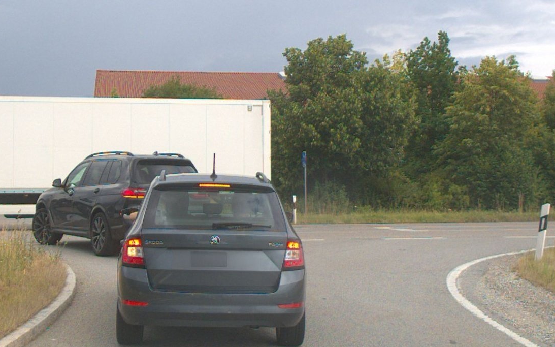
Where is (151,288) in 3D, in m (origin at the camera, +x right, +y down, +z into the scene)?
(-0.99, 0.86, 6.43)

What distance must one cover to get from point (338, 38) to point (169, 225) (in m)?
35.1

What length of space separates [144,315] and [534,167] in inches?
1456

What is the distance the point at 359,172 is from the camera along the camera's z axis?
43510mm

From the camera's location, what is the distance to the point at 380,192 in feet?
145

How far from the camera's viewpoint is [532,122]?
44784 millimetres

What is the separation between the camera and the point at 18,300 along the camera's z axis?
8.16m

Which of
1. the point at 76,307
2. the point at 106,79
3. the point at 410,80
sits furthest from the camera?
the point at 106,79

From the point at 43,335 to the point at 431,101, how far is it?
42009 mm

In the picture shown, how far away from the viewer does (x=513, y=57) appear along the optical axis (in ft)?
136

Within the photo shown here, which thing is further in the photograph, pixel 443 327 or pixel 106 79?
pixel 106 79

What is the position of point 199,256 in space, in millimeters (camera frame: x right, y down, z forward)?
(-616, 622, 6453)

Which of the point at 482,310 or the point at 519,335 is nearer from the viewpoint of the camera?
the point at 519,335

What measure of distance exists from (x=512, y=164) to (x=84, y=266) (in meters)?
30.1

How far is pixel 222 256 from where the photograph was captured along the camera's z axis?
6.40 metres

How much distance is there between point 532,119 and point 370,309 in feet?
124

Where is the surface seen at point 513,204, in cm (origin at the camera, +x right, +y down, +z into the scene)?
(1115, 142, 3958)

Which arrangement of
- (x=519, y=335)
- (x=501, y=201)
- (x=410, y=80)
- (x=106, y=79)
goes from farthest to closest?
(x=106, y=79)
(x=410, y=80)
(x=501, y=201)
(x=519, y=335)

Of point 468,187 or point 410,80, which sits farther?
point 410,80

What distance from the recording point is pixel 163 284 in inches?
251

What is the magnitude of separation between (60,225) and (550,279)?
31.8 ft

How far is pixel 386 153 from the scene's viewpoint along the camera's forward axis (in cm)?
4047

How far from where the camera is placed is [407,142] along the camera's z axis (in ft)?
129
